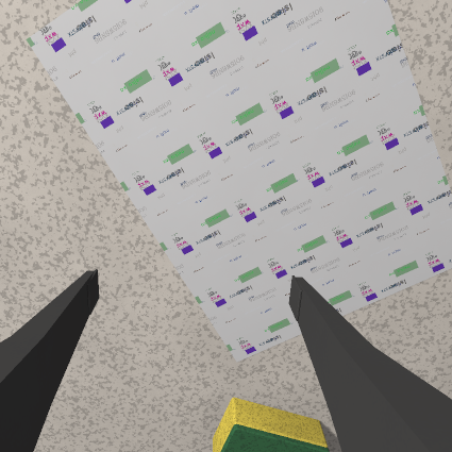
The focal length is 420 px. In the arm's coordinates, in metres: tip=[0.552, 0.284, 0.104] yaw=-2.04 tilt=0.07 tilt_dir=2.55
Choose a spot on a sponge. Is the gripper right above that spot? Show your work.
Sponge: pixel (268, 446)
Where the gripper would land: (199, 184)
Gap right in the image ≈ 0.069 m
Gap up in the image ≈ -0.220 m
Image right, in the arm's axes = (cos(yaw), sin(yaw)) = (cos(-2.04), sin(-2.04)) = (-0.452, -0.892)
Image up, in the arm's axes = (-sin(yaw), cos(yaw)) = (0.892, -0.452)
Move = gap right · image right + gap up · image up = 0.069 · (-0.452, -0.892) + (-0.220) · (0.892, -0.452) = (-0.227, 0.038) m
New position = tip + move = (0.552, 0.284) + (-0.227, 0.038) = (0.325, 0.322) m
Length of the move = √((-0.227)² + 0.038²) = 0.230 m
Lined up (within 0.02 m)? 0.230 ≥ 0.02, so no
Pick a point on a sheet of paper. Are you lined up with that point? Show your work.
Sheet of paper: pixel (263, 149)
Where the gripper would land: (199, 184)
Gap right in the image ≈ 0.045 m
Gap up in the image ≈ 0.027 m
Image right, in the arm's axes = (cos(yaw), sin(yaw)) = (cos(-2.04), sin(-2.04)) = (-0.452, -0.892)
Image up, in the arm's axes = (-sin(yaw), cos(yaw)) = (0.892, -0.452)
Move = gap right · image right + gap up · image up = 0.045 · (-0.452, -0.892) + 0.027 · (0.892, -0.452) = (0.004, -0.052) m
New position = tip + move = (0.552, 0.284) + (0.004, -0.052) = (0.556, 0.232) m
Length of the move = √(0.004² + (-0.052)²) = 0.052 m
Lined up (within 0.02 m)? 0.052 ≥ 0.02, so no
